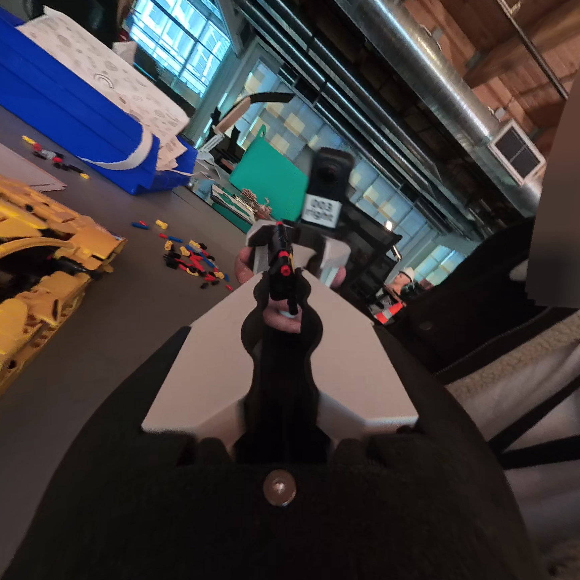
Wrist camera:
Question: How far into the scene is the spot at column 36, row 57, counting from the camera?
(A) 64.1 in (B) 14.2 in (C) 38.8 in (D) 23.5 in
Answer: B

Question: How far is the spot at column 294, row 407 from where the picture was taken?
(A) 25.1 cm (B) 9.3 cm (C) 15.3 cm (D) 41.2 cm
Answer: A

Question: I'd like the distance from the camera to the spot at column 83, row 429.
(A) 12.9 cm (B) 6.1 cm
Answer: B

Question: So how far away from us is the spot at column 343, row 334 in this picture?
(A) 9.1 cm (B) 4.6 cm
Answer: A

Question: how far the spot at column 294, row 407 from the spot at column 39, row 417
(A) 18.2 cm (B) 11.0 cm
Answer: A

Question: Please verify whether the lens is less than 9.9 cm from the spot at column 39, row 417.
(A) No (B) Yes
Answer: A

